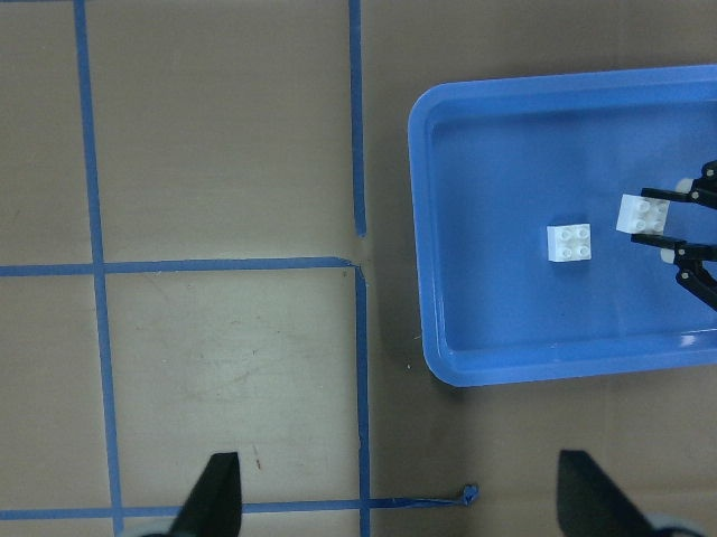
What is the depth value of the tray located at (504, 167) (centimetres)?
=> 47.8 cm
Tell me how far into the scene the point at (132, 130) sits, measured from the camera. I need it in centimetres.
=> 46.7 cm
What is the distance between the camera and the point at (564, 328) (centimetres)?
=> 49.5 cm
